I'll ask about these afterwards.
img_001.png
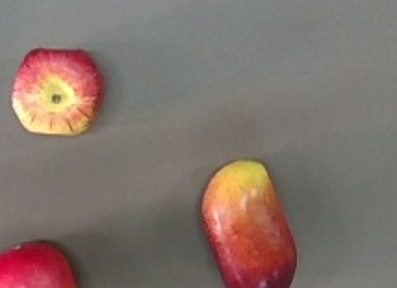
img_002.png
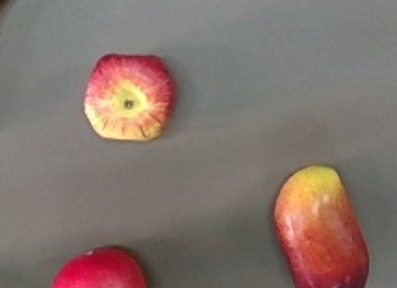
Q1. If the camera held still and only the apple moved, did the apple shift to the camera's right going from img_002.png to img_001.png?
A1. no

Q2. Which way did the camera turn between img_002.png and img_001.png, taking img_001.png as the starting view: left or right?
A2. left

